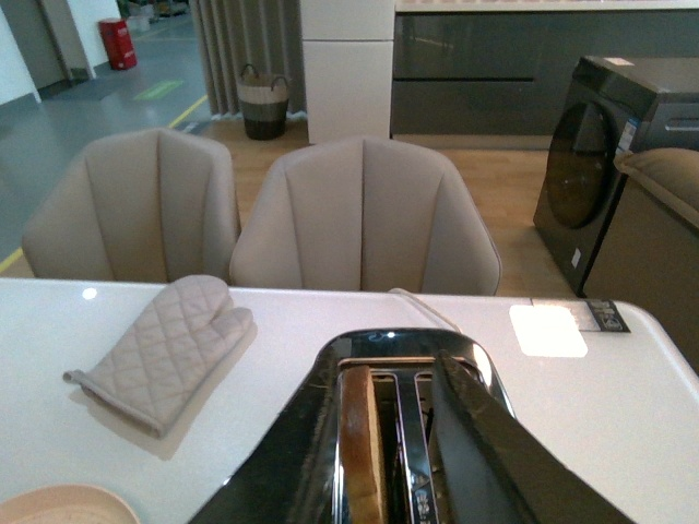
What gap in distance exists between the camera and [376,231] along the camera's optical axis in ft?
2.951

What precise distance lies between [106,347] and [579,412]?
0.667 m

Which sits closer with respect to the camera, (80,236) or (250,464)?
(250,464)

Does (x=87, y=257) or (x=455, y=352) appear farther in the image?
(x=87, y=257)

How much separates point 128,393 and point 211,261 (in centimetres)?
39.2

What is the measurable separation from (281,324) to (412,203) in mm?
362

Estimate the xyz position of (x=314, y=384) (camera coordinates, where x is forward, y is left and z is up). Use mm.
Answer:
(84, 7, -23)

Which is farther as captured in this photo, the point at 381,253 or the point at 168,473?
the point at 381,253

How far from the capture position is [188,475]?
1.592 feet

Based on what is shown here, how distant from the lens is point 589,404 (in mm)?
564

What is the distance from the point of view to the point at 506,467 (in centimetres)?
6.6

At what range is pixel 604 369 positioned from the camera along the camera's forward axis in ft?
2.000

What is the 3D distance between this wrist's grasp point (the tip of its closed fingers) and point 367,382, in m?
0.226

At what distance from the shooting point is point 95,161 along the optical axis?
3.014ft

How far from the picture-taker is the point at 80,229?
0.936 metres

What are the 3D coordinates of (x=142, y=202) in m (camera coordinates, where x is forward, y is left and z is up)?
(0.945, 0.452, 0.141)

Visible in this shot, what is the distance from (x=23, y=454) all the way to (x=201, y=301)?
284mm

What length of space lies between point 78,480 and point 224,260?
0.456 meters

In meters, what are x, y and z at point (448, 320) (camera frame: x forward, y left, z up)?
(0.686, -0.156, -0.084)

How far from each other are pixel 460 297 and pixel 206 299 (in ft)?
1.364

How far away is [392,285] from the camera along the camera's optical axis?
0.921 metres

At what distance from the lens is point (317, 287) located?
91.2cm

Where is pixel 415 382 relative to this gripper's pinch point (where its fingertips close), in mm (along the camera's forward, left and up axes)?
(255, -46, -72)

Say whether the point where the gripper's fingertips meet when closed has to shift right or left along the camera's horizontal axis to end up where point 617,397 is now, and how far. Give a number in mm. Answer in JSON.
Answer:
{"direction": "right", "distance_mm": 348}

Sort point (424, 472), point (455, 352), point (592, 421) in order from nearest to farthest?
point (424, 472) → point (455, 352) → point (592, 421)

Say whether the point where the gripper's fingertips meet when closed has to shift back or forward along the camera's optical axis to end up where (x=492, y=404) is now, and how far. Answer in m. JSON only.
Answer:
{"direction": "back", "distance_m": 0.021}

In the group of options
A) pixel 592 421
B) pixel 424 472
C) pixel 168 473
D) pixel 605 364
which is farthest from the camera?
pixel 605 364
